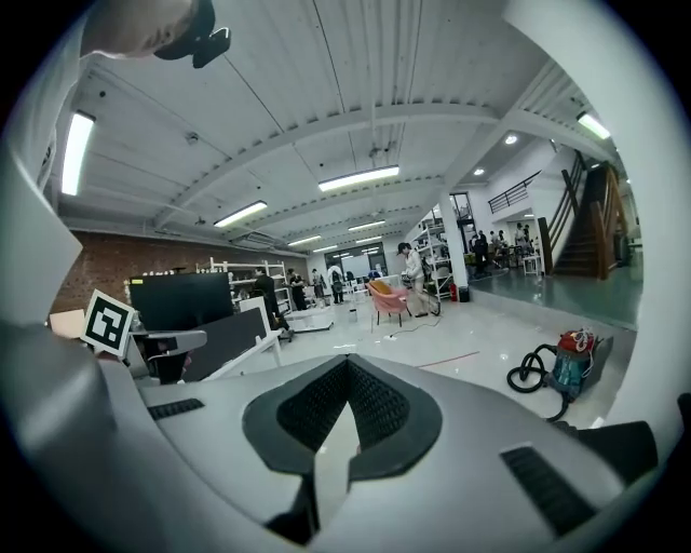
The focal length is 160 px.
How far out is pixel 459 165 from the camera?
93.44 inches

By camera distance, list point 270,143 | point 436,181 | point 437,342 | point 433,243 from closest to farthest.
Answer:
1. point 270,143
2. point 437,342
3. point 436,181
4. point 433,243

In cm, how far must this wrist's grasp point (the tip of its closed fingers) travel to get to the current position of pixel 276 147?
216.5

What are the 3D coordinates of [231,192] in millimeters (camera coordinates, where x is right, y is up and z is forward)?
(-2035, 1427, 2303)

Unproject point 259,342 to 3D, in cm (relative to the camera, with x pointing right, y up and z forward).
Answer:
(-62.7, -48.1, 101.9)

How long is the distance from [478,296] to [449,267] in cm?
129.3

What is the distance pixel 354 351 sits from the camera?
7.300ft

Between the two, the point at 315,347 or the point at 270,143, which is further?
the point at 315,347

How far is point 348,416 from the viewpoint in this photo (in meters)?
1.070

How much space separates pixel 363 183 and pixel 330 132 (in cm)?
177.5

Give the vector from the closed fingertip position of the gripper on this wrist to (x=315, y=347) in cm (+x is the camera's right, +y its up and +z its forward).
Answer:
(-54.5, -116.8, 247.6)

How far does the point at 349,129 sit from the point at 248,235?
3.799 metres

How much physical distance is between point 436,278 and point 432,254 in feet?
1.903

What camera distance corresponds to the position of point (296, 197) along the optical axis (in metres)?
3.126

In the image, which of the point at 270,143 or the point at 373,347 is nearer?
the point at 270,143

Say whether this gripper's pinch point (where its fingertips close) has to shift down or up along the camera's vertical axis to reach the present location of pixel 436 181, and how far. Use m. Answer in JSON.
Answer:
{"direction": "up", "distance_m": 2.115}

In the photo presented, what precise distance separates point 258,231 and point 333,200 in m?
2.418

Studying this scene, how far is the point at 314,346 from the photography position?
2637mm

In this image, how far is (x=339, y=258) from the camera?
5.427 m

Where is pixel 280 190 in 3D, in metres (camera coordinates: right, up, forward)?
(-1.282, 1.578, 2.728)

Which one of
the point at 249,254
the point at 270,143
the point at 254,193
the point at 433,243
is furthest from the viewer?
the point at 249,254

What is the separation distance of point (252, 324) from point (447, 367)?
1.832 meters

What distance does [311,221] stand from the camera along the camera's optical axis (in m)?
4.601

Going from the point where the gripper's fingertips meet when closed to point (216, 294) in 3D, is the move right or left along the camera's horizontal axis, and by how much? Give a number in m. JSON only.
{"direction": "left", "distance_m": 0.804}

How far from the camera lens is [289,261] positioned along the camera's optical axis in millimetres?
5026

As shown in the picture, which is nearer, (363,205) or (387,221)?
(363,205)

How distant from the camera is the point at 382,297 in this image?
294.1 centimetres
